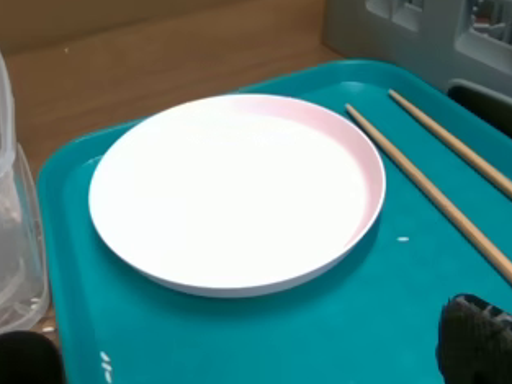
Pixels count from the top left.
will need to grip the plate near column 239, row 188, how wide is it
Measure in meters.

0.183 meters

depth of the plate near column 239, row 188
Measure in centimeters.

34.6 centimeters

